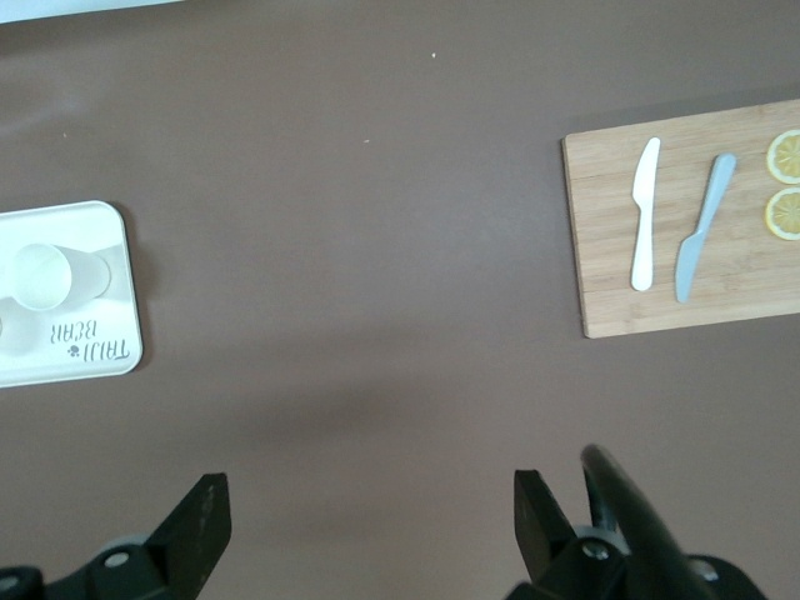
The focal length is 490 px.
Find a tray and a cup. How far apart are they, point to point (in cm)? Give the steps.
Tray: pixel (75, 356), depth ≈ 62.3 cm
Cup: pixel (38, 276), depth ≈ 55.7 cm
Offset in the image plane ≈ 10.1 cm
Depth offset = 62.3 - 55.7 = 6.6 cm
Total distance = √(offset in the image plane² + depth offset²) = √(10.1² + 6.6²) = 12.1 cm
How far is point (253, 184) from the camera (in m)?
0.59
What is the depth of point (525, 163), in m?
0.57
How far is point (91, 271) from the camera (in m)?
0.59
